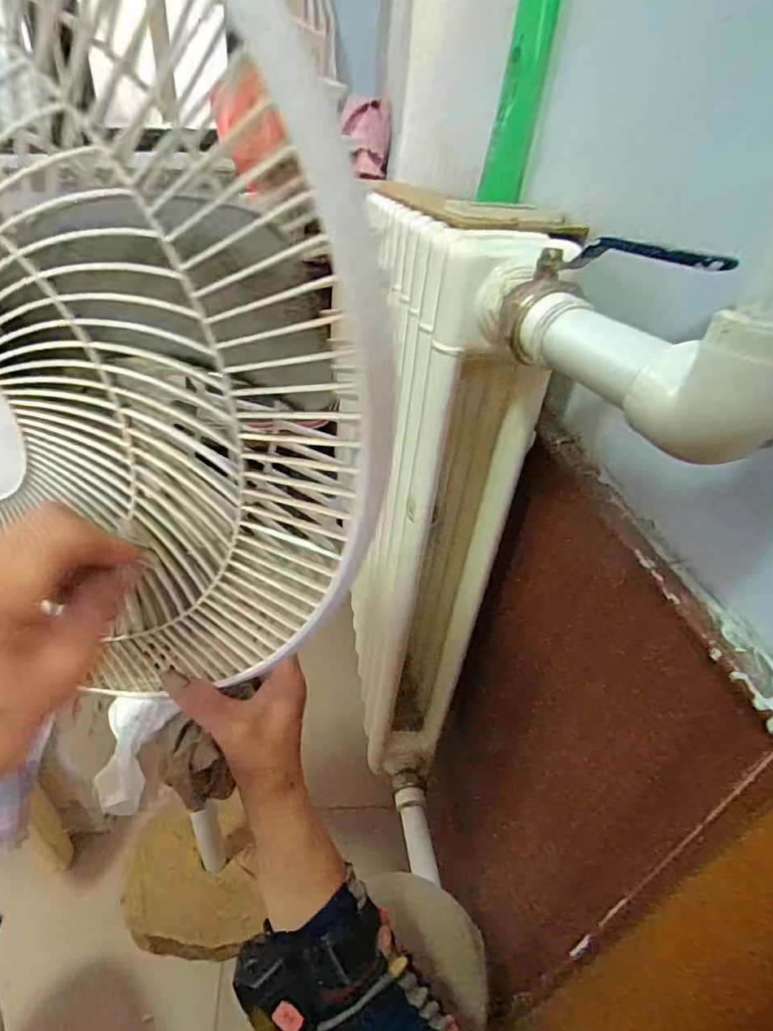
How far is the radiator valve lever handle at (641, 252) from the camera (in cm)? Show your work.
Edges: (564, 262), (738, 267)
Actual size ≈ 9.1 cm
Size in the image = √((738 - 564)² + (267 - 262)²) = 174 px
Focal length ≈ 520 px
Depth = focal length × actual size / size in the image = 520 × 9.1 / 174 = 27.2 cm
